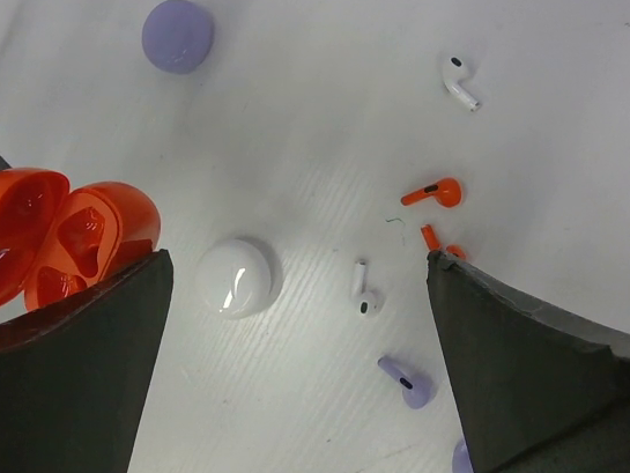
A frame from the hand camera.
1. In Hebrew reading order, which of the purple disc at (179, 28) or the white earbud at (457, 73) would be read last?
the purple disc
2. Turning the picture a quarter turn clockwise, is the white earbud at (457, 73) then above or below the purple disc at (179, 28)?
below
